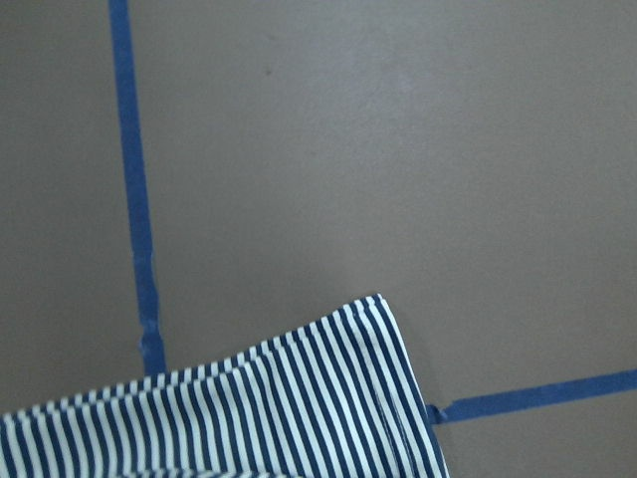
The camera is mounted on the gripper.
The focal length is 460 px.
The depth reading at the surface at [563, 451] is 228 mm.
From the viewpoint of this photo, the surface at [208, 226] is 217 mm away.
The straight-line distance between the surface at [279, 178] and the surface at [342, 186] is 32 mm.
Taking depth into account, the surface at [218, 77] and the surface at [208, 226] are 76 mm apart.
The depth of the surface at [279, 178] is 227 mm.
